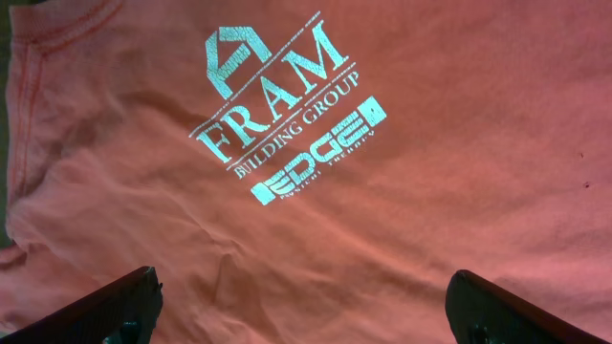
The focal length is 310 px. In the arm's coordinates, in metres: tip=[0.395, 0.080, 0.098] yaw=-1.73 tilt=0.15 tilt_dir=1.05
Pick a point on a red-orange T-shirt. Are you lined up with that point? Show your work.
Red-orange T-shirt: at (311, 152)
Where the gripper would land: (328, 165)
Gap right in the picture: about -0.011 m
Gap up in the picture: about 0.008 m
Picture right, in the arm's axes = (cos(yaw), sin(yaw)) = (cos(-1.73), sin(-1.73)) = (-0.159, -0.987)
Picture up, in the arm's axes = (-sin(yaw), cos(yaw)) = (0.987, -0.159)
Move = gap right * picture right + gap up * picture up = -0.011 * (-0.159, -0.987) + 0.008 * (0.987, -0.159) = (0.010, 0.010) m
Target = tip + move = (0.395, 0.080) + (0.010, 0.010) = (0.405, 0.090) m
Distance to move = sqrt(0.010^2 + 0.010^2) = 0.014 m
Lined up (within 0.02 m)? 0.014 < 0.02, so yes
